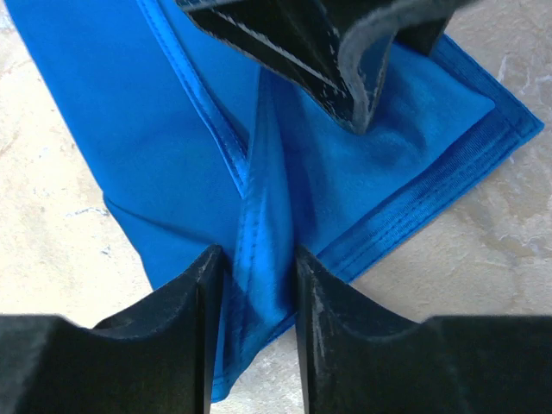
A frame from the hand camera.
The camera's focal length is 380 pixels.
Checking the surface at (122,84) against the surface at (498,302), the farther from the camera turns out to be the surface at (122,84).
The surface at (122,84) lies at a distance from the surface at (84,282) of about 105 millimeters.
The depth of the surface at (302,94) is 159 millimeters.
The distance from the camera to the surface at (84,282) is 195 millimeters.
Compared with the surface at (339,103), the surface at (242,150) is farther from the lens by 37 millimeters.
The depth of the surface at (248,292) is 134 millimeters.
